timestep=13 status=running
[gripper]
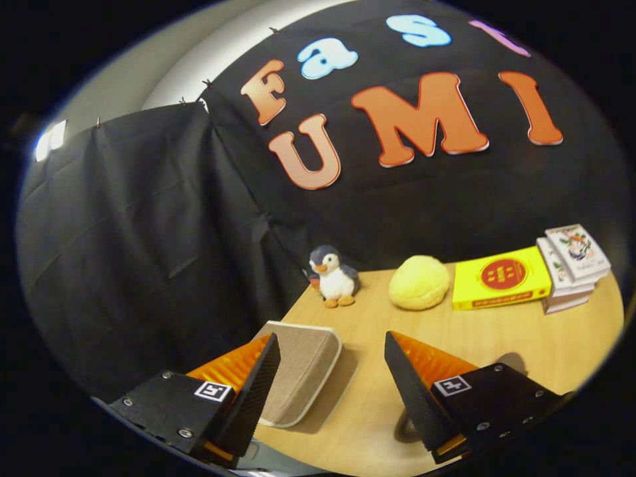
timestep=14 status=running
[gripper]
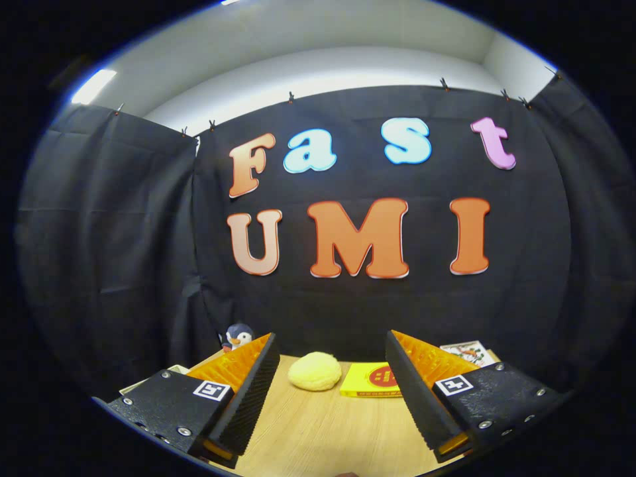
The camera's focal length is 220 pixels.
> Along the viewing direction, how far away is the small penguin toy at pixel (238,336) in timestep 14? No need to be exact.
~65cm.
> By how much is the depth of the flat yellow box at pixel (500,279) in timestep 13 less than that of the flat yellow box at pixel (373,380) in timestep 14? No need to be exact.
8cm.
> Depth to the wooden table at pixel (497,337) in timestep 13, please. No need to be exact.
~32cm.
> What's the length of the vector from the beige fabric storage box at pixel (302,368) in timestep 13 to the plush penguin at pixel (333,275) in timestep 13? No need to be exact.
~41cm.
